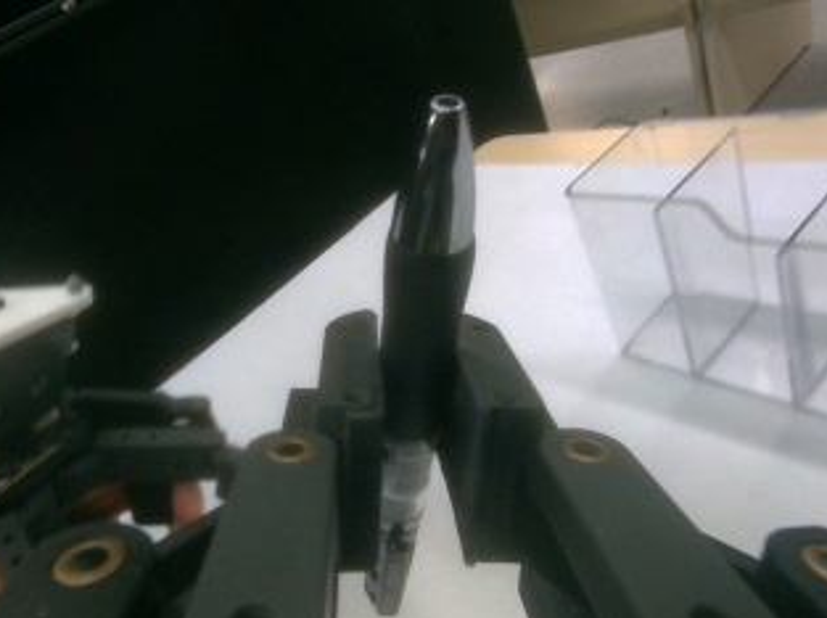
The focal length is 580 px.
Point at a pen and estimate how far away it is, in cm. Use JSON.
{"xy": [429, 257], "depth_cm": 7.5}
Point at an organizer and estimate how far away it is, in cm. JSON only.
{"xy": [751, 252], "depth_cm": 20.1}
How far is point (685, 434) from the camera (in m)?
0.25
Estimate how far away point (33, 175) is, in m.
1.03
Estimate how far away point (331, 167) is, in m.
1.31
